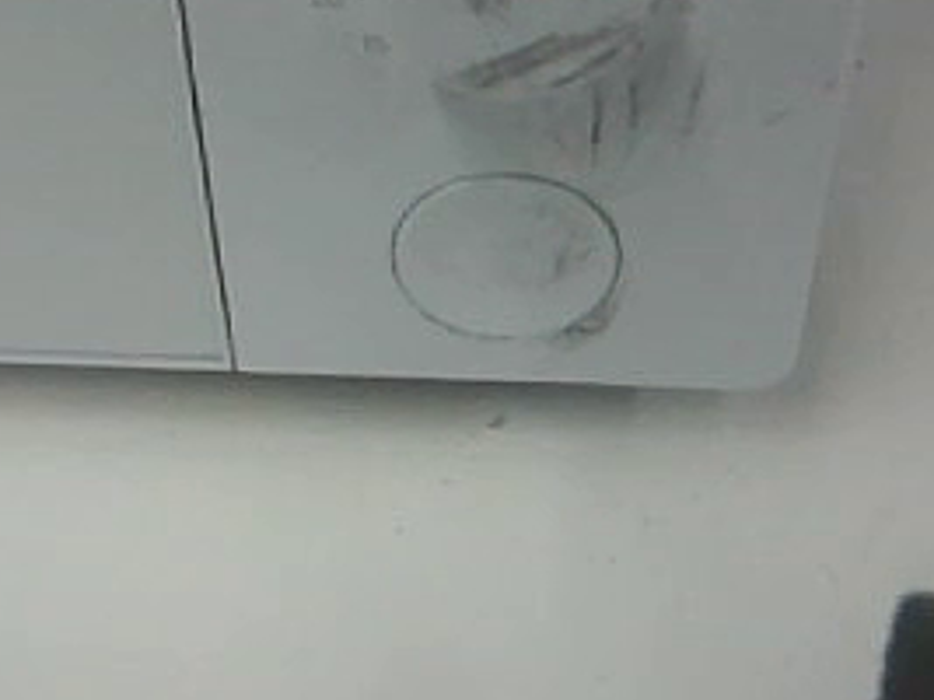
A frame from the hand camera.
Does the round button at pixel x=494, y=253 measure less than 6.7 cm from side to side? Return a boolean. -> True
What's the depth to the round button at pixel x=494, y=253? (Unit: cm) -> 27.0
